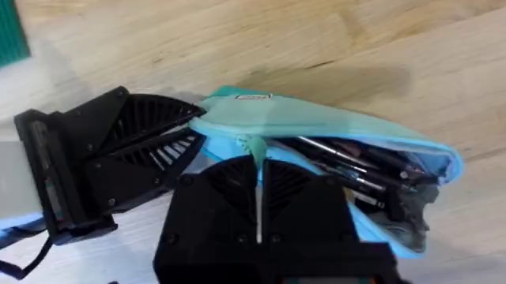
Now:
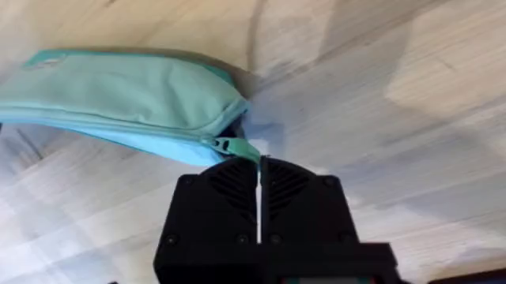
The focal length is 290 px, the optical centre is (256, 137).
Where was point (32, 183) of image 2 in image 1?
[141, 221]
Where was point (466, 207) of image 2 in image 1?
out of view
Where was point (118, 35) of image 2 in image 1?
[316, 95]
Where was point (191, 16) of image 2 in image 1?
[393, 95]
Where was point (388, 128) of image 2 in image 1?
out of view
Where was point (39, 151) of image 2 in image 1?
hidden
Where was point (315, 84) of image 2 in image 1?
[490, 173]
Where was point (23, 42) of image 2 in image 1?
[211, 80]
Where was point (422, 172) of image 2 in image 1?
out of view
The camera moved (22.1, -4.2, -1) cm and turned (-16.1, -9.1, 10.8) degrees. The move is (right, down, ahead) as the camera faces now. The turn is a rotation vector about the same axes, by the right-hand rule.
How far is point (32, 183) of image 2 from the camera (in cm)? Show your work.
In image 1: (141, 221)
Lens distortion: small
Corrected for the turn = (141, 221) rotated by (16.1, 9.1, -10.8) degrees = (204, 150)
Disparity in x = 204 − 32 = 172 px
Pixels from centre = 204 − 256 = -52 px
Depth = (focal length × move right − pixels from centre × move ahead) / disparity = (290 × 22.1 − (-52) × (-1)) / 172 = (6409 − 52) / 172 = 6357 / 172 = 37.0 cm
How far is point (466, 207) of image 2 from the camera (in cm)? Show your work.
In image 1: out of view, so can't triangulate
Depth by eye ≈ 25.9 cm
